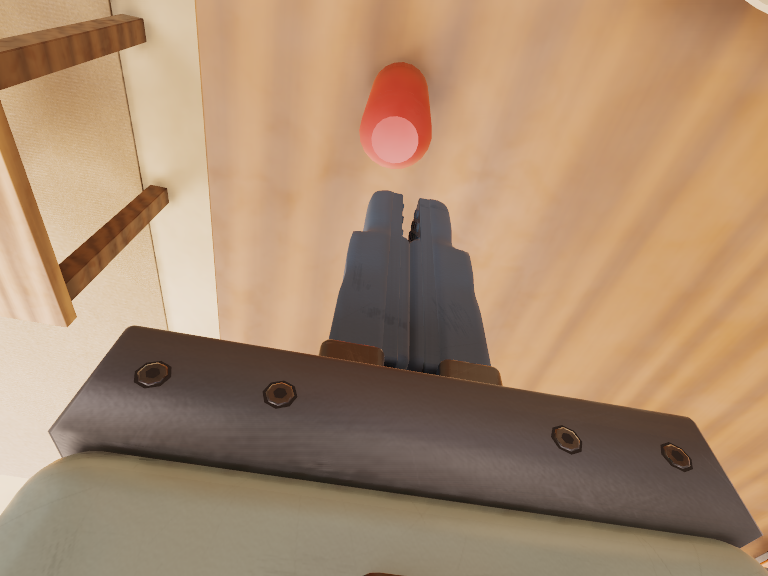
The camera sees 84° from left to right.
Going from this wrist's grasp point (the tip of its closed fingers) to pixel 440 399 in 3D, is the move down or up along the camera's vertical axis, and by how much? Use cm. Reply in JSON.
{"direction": "down", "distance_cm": 3.8}

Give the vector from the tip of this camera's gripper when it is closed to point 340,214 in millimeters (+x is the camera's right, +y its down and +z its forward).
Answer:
(-36, -30, 141)

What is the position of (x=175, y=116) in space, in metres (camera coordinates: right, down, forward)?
(-0.485, -0.399, 0.994)

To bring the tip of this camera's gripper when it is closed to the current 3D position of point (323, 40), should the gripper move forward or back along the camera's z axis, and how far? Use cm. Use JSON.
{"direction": "forward", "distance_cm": 7.7}

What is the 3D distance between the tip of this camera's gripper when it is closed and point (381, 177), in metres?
0.133

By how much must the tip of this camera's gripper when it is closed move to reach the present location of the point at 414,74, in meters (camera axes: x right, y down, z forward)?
(0.009, -0.088, 0.066)

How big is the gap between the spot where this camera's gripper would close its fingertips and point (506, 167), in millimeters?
144

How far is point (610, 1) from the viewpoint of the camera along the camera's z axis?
21.1 centimetres

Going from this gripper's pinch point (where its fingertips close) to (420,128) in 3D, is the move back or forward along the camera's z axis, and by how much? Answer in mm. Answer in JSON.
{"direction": "forward", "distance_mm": 28}

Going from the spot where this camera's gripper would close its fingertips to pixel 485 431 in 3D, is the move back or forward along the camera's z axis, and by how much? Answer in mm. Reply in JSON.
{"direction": "back", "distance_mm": 89}

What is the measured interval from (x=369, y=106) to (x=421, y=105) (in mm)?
22

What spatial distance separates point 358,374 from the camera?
0.219 feet

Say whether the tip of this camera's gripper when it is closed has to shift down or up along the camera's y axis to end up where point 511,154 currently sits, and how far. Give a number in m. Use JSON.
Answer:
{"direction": "up", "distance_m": 0.061}

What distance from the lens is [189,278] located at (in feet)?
4.236

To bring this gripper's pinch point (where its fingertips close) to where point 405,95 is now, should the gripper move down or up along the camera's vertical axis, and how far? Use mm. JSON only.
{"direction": "up", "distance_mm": 61}

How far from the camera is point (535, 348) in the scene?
1.183 ft

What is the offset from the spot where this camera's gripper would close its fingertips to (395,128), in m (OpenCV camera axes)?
(-0.002, -0.046, 0.026)

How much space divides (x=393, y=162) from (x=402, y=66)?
71 millimetres

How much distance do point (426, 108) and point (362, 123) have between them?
0.029 m

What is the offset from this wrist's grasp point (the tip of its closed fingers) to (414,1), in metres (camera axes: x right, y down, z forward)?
(0.009, -0.124, 0.064)
